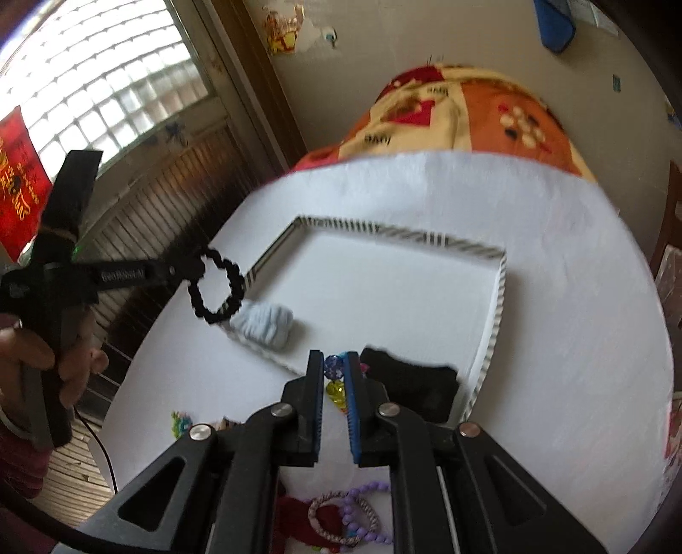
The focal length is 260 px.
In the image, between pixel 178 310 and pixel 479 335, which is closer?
pixel 479 335

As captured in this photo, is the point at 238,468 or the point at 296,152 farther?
the point at 296,152

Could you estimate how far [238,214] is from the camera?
568 millimetres

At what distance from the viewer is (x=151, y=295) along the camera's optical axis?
51.7 centimetres

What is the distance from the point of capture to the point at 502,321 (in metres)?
0.250

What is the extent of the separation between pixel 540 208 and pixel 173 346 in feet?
2.084

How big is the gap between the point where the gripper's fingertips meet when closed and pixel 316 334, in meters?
0.188

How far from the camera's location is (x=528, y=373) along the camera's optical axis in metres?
0.204

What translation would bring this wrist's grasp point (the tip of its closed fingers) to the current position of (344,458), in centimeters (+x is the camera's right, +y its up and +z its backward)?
(1.3, -12.5, -8.6)

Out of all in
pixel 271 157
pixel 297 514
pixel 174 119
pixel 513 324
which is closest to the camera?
pixel 297 514

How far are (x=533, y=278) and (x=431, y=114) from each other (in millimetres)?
370

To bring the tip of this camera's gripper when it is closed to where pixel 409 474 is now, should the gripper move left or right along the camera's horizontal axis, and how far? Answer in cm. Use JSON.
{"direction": "right", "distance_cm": 1.9}

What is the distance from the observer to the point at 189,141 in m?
0.502

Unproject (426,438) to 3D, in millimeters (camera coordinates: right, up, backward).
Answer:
(28, -42, -63)

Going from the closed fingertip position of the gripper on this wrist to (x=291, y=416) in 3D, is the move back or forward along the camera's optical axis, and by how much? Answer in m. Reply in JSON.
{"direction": "back", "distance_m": 0.053}

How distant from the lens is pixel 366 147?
1.503ft

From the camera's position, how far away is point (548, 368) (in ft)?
0.646

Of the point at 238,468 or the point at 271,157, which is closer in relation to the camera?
the point at 238,468

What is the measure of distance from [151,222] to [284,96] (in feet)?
1.898

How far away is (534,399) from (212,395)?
0.380 metres

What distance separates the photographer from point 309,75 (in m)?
0.591

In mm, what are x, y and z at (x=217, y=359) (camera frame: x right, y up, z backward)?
(-158, -97, -334)

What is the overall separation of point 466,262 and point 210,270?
445 millimetres

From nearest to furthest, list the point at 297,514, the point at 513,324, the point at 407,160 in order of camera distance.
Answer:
1. the point at 297,514
2. the point at 513,324
3. the point at 407,160

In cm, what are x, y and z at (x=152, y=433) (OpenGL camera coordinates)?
(-26.4, -21.2, -28.0)

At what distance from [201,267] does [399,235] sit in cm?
25.6

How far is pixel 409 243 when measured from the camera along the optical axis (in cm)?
34.9
